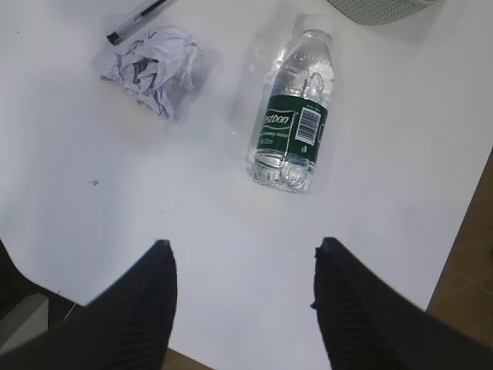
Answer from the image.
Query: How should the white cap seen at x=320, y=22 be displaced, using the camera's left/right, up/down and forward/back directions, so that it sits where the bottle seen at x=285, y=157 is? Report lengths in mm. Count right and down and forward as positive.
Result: -38, 135, -34
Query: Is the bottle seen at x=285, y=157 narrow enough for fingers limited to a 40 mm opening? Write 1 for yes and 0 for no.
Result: 0
